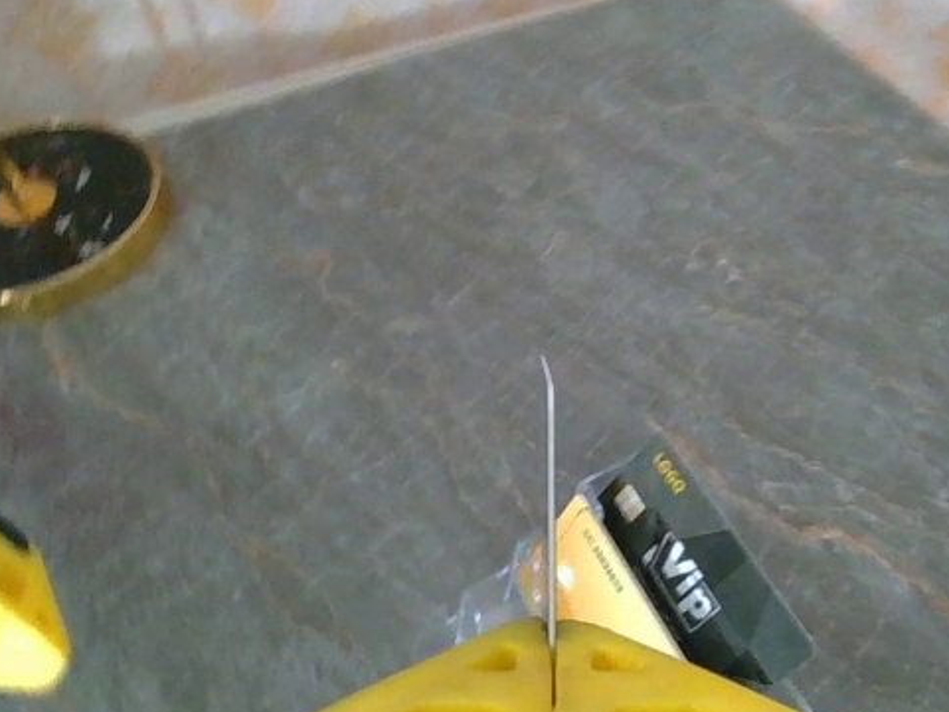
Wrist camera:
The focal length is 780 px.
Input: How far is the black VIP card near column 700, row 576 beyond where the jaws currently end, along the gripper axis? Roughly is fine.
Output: approx. 13 centimetres
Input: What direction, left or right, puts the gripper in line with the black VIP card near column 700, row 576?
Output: right
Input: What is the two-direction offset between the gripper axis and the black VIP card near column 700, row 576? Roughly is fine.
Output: right: 5 centimetres, then down: 10 centimetres
